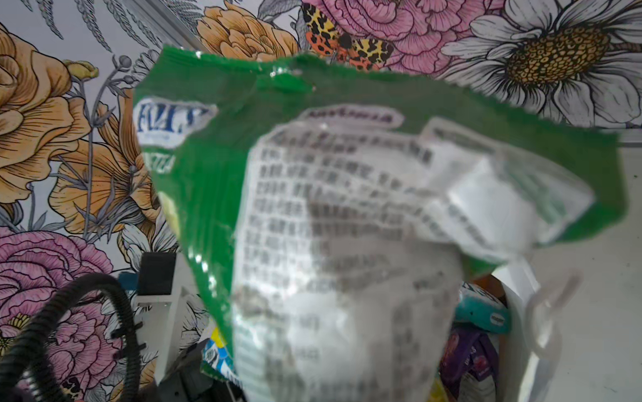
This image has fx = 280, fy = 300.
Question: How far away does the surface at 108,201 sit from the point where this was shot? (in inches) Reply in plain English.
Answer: Approximately 21.9 inches.

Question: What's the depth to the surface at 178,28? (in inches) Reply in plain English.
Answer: Estimated at 23.2 inches.

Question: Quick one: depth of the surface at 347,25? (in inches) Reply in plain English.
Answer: That's 17.0 inches.

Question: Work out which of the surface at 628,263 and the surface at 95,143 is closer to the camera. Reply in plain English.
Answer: Going with the surface at 628,263.

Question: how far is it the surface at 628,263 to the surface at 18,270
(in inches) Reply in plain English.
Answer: Roughly 34.8 inches.

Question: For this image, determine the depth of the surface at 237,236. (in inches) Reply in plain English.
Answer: Somewhere near 2.6 inches.

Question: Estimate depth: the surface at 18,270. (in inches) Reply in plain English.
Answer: The camera is 18.8 inches from the surface at 18,270.

